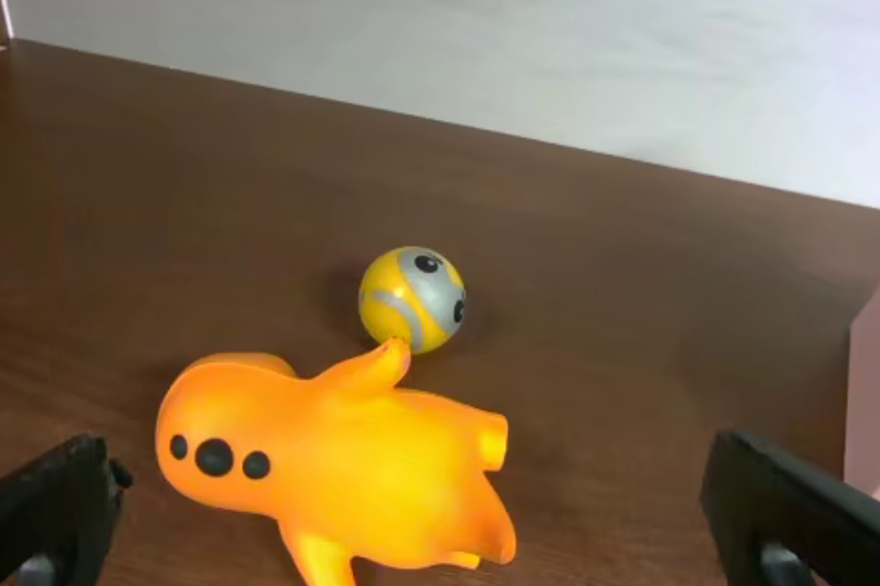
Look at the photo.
Can you tell how far the ball is from the camera, in centimetres? No need to be exact. Answer in JSON.
Answer: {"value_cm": 31}
Grasp planning: width of the ball, in centimetres? No need to be exact. Answer in JSON.
Answer: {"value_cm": 5}
Compute the depth of the orange toy animal in camera coordinates. Report lengths in centimetres. No need to be exact. Answer in JSON.
Answer: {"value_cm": 21}
